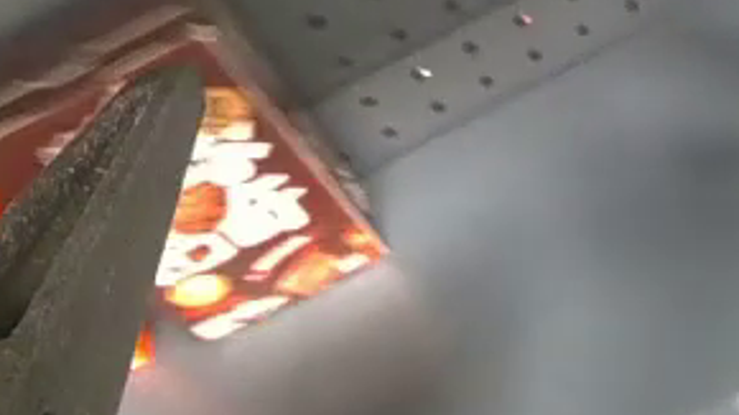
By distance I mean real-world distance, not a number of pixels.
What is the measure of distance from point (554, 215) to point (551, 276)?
27 millimetres

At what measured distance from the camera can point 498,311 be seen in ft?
1.083

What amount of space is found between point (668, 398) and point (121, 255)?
23.8 cm

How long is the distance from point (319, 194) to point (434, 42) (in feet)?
0.264

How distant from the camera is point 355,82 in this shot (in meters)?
0.350

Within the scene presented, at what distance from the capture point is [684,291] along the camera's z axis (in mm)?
305

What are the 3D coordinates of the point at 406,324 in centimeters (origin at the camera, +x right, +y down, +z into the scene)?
(1.6, 4.5, 34.3)

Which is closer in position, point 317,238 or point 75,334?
point 75,334

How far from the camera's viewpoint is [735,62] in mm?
345

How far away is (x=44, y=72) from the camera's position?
0.273 metres

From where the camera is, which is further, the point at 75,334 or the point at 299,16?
the point at 299,16

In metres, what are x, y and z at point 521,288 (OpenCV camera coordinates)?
(0.060, 0.031, 0.331)

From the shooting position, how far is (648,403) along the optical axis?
0.290 meters

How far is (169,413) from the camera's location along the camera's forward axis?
0.367 metres

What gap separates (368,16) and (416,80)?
43mm

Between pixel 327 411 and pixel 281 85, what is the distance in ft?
0.414

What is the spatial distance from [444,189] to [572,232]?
6.2 cm

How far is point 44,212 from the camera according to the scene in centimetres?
9.3

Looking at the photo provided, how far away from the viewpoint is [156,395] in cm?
37.5

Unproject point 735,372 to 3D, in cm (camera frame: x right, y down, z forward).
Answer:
(12.5, 5.6, 28.3)

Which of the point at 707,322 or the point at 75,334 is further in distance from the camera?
the point at 707,322
